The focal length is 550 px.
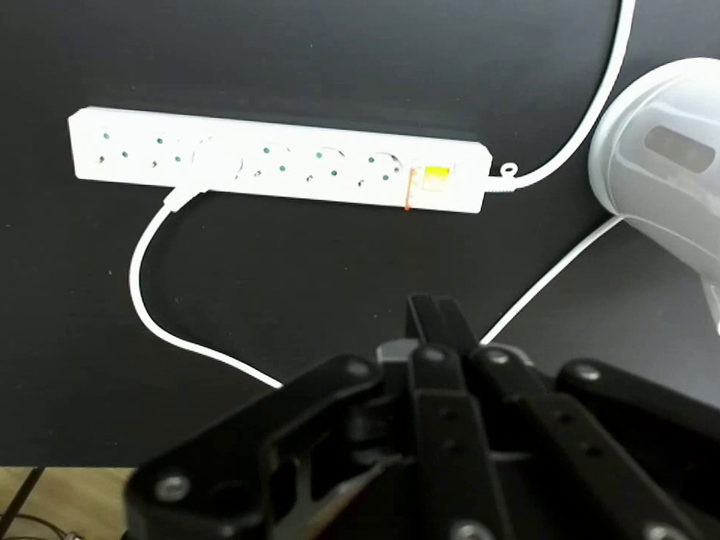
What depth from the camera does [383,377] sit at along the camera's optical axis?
12.5 cm

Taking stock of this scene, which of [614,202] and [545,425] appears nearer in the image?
[545,425]

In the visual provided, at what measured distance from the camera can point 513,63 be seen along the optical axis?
0.434 metres

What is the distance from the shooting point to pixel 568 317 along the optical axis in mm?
546

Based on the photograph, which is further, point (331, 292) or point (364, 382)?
point (331, 292)

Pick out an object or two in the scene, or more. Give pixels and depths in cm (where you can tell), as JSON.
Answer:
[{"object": "white kettle", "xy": [686, 181], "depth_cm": 34.9}, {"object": "yellow-orange switch", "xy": [436, 177], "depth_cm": 43.4}, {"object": "white plug", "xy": [184, 196], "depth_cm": 41.4}, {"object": "extension cable", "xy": [295, 160]}]

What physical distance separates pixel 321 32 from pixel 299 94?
0.159 ft

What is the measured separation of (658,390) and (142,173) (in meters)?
0.411

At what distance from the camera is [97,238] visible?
1.596 ft

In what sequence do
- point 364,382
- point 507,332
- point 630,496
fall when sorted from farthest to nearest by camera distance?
1. point 507,332
2. point 364,382
3. point 630,496

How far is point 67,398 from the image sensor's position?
571 millimetres

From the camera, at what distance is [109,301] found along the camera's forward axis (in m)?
0.518

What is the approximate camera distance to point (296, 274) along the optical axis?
0.512 m

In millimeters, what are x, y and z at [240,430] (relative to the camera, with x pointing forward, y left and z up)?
(98, 22, -29)

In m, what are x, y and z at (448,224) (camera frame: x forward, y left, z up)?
(0.495, -0.078, 0.041)

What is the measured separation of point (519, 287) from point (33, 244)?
0.449m

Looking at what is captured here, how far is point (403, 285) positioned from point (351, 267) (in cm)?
5.3

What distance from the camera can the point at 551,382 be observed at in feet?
0.419
